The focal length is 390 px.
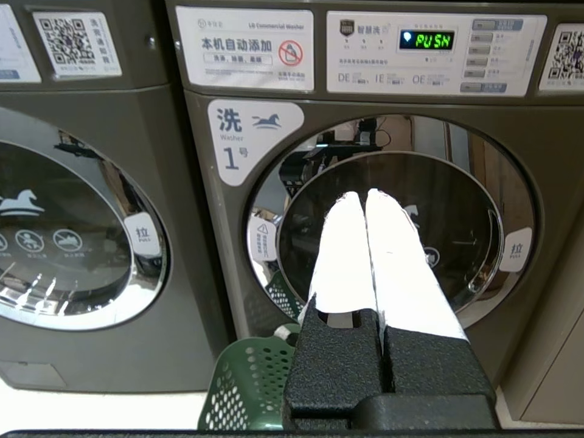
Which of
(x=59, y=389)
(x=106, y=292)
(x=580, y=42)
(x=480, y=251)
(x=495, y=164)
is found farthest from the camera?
(x=59, y=389)

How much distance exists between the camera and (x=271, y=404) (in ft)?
3.368

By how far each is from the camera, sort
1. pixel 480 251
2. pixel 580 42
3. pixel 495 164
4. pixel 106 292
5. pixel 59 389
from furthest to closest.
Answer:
1. pixel 59 389
2. pixel 106 292
3. pixel 480 251
4. pixel 495 164
5. pixel 580 42

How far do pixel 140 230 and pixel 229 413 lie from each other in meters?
0.458

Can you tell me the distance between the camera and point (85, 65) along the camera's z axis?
0.621m

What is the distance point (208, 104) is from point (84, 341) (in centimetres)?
72.0

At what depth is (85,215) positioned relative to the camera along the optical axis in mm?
798

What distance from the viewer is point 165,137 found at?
27.41 inches

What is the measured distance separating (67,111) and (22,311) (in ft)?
1.779

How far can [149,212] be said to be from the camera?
0.778m

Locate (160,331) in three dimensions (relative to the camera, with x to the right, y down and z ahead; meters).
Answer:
(-0.311, 0.270, 0.981)

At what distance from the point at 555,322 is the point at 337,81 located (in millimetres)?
725

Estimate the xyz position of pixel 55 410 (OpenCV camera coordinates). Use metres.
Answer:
(-0.641, 0.521, 1.140)

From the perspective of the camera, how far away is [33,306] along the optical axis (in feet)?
3.119

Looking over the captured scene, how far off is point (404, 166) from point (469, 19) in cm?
22.8

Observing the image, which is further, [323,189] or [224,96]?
[323,189]

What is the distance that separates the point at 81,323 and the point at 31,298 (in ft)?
0.378

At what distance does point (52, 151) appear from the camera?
0.716 meters

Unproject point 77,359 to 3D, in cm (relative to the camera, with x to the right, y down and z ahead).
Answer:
(-54.2, 35.9, 106.1)

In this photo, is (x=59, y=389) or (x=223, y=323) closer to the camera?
(x=223, y=323)

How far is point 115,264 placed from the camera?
0.870 meters

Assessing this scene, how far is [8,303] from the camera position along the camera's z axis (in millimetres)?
949

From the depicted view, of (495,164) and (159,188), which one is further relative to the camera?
(159,188)
